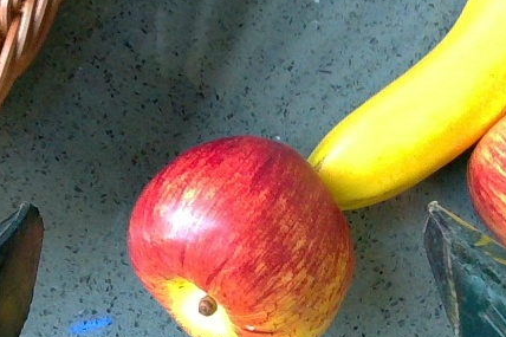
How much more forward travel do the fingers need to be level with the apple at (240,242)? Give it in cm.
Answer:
2 cm
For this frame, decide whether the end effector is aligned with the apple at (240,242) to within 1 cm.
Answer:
no
